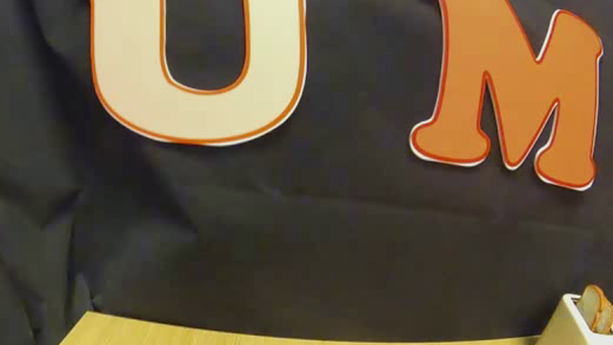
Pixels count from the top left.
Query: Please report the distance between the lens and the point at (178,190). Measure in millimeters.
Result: I'd say 494 mm.
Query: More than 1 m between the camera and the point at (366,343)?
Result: nope
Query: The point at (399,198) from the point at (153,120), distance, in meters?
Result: Looks like 0.346 m.
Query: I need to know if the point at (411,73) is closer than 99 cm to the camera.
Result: yep
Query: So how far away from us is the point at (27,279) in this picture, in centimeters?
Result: Maybe 50.3 cm.
